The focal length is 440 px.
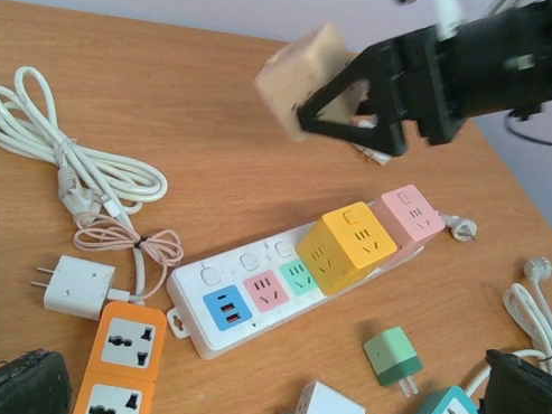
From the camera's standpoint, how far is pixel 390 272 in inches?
20.17

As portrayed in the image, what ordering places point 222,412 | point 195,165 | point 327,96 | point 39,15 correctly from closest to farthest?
1. point 327,96
2. point 222,412
3. point 195,165
4. point 39,15

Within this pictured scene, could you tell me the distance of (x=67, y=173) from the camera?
38.4 cm

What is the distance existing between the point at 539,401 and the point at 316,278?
0.349 meters

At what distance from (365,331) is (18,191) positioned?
357 mm

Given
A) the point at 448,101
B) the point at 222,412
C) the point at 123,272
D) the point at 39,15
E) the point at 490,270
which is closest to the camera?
the point at 448,101

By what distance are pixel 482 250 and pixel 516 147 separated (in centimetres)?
30.9

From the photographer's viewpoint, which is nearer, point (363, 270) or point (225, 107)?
point (363, 270)

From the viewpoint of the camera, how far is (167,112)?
1.703ft

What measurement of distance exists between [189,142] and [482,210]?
452 millimetres

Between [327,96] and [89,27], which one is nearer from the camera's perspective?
[327,96]

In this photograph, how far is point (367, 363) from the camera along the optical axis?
1.402 ft

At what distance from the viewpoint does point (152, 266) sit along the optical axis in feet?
1.279

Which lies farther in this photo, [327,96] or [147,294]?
[147,294]

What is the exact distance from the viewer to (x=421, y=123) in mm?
257

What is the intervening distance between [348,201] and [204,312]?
267 mm

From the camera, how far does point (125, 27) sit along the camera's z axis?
581 millimetres

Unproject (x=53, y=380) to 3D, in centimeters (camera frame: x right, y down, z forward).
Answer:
(-4.5, 3.6, 8.7)

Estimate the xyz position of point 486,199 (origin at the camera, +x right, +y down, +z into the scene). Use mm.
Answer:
(332, -11, 693)

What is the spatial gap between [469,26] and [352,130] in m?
0.089

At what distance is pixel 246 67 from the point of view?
2.093 feet

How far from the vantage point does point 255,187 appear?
1.659ft

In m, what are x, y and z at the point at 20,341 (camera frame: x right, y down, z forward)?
(-0.189, 0.100, 0.315)
